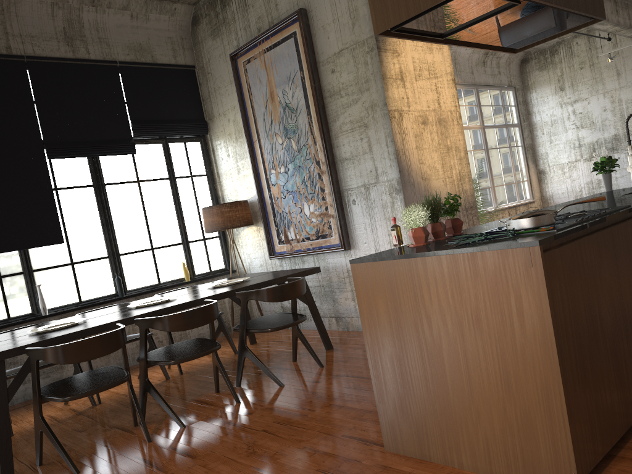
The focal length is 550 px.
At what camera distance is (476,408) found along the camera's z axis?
9.72ft

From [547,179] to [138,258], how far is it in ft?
41.9

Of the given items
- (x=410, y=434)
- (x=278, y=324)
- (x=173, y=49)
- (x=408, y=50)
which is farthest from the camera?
(x=173, y=49)

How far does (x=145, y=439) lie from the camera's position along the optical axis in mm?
4622

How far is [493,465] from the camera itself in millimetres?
2950

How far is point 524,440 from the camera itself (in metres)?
2.78

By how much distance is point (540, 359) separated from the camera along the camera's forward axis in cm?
264

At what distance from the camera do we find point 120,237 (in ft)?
26.2

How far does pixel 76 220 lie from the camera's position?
7597 mm

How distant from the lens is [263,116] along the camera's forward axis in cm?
786

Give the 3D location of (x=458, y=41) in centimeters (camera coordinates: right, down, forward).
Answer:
(95, -142, 364)

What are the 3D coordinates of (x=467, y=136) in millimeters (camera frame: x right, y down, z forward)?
(3958, -3097, 14290)

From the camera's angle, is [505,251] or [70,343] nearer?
[505,251]

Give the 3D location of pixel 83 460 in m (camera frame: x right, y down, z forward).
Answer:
(-1.88, 1.66, 4.42)

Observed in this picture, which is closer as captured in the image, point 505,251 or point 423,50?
point 505,251

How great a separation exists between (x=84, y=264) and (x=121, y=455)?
3.95m

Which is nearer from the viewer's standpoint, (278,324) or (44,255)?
(278,324)

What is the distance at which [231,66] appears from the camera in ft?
27.2

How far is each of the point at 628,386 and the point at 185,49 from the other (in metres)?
8.02

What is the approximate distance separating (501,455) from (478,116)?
13.2 metres

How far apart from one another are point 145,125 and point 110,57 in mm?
1064

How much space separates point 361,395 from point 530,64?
47.7 ft

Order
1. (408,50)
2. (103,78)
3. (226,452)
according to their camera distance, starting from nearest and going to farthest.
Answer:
(226,452)
(408,50)
(103,78)
